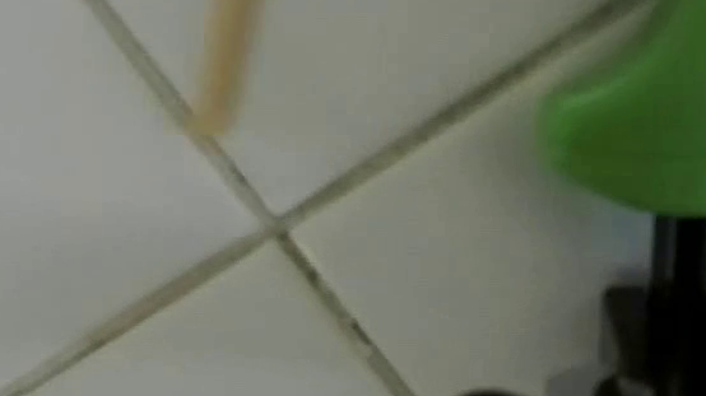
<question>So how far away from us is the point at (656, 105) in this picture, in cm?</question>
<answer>13.4 centimetres</answer>
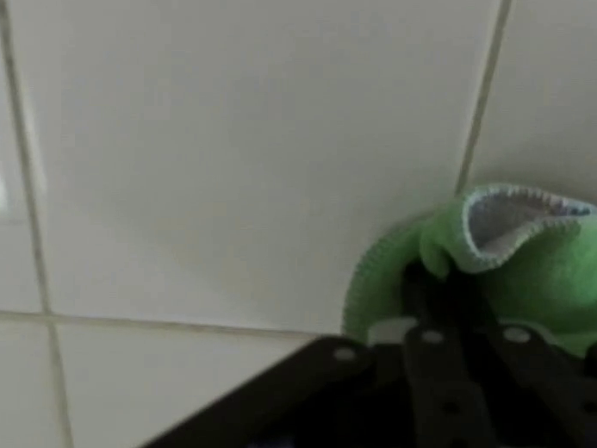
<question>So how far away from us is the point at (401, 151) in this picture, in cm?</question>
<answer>16.0 centimetres</answer>
